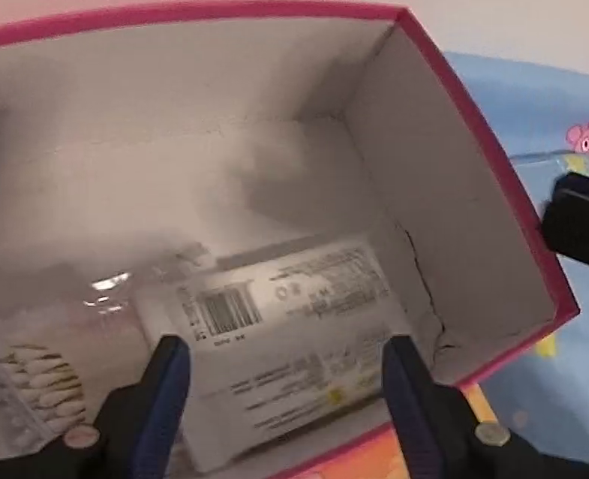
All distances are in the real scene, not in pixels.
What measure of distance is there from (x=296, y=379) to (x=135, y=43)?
16.1 cm

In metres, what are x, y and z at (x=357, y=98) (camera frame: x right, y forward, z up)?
(0.039, 0.273, 0.086)

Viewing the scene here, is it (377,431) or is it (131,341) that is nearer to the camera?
(377,431)

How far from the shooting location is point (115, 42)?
16.9cm

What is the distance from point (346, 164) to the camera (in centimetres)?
27.9

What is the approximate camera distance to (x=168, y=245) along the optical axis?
221mm

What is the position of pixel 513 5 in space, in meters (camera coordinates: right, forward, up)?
(0.163, 0.282, 0.172)

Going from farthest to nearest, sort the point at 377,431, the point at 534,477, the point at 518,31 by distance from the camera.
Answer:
the point at 518,31 → the point at 377,431 → the point at 534,477

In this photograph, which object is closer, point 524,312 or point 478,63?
point 524,312

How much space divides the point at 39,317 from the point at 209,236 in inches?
3.68

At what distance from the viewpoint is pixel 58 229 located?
0.206m

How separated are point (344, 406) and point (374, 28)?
189 mm

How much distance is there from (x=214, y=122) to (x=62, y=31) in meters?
0.112

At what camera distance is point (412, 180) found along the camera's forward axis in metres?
0.250

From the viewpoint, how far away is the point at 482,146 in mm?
200

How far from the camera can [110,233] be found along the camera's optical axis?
214 mm

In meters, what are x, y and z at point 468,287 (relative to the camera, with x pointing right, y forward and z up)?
(0.091, 0.228, -0.025)

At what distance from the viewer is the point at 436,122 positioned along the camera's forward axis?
0.726 feet

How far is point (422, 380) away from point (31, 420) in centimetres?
15.4

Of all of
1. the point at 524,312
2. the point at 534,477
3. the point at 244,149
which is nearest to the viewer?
the point at 534,477

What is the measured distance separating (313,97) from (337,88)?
1.5 cm

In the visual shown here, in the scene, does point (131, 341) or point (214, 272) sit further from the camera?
point (214, 272)

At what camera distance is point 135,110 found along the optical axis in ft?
0.699
